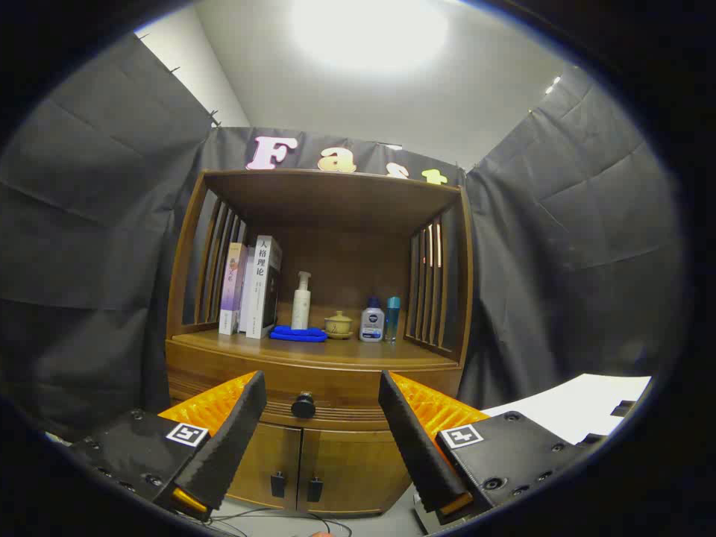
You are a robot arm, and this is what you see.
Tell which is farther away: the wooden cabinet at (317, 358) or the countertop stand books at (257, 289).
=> The countertop stand books sits farther back.
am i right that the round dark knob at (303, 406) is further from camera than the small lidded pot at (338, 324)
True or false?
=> False.
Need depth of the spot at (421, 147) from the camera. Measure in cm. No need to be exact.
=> Roughly 238 centimetres.
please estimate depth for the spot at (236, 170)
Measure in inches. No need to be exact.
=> Roughly 16 inches from the viewpoint.
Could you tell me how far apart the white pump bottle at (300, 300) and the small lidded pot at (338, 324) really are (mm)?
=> roughly 123 millimetres
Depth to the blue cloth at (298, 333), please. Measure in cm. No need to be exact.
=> Somewhere near 55 centimetres.
